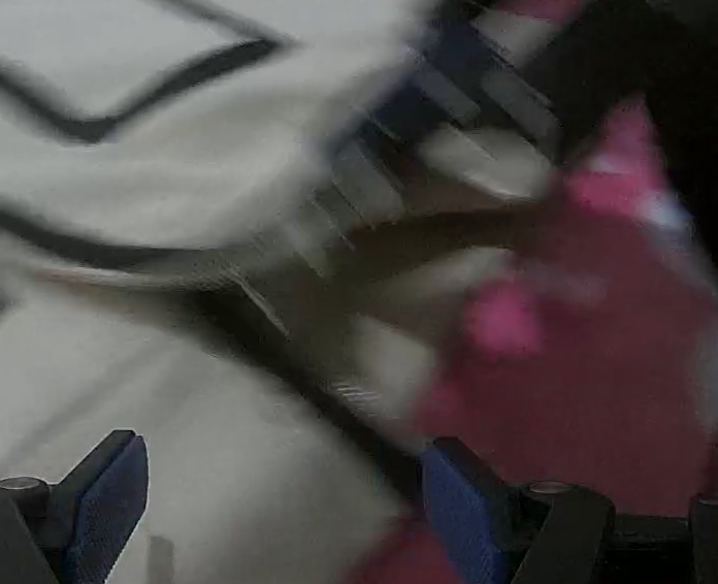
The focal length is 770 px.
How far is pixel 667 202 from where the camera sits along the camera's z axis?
30.3 centimetres

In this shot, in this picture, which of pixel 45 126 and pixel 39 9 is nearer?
pixel 45 126

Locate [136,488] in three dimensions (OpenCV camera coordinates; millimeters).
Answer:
(-37, 33, 122)

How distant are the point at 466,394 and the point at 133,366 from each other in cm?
9.6

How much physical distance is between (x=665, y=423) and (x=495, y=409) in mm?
57

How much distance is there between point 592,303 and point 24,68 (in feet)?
0.79

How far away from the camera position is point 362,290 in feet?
0.79

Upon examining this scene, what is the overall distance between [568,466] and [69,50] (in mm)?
256

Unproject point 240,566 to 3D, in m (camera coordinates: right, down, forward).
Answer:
(-0.028, 0.067, 0.177)

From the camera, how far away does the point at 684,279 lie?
0.27 meters

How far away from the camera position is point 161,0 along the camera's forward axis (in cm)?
34.2

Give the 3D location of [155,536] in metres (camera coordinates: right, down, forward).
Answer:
(-0.049, 0.060, 0.177)

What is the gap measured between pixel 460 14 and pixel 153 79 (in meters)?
0.15

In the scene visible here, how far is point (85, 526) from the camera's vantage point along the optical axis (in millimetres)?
97

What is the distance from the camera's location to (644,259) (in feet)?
0.91

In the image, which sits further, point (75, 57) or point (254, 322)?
point (75, 57)

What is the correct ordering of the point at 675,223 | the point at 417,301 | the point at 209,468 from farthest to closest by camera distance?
the point at 675,223 → the point at 417,301 → the point at 209,468

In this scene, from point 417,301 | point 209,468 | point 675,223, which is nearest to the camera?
point 209,468

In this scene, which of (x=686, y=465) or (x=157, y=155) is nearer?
(x=686, y=465)

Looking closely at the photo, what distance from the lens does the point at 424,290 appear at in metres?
0.24

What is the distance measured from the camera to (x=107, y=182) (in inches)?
9.84

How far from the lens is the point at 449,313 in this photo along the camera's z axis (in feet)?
0.80
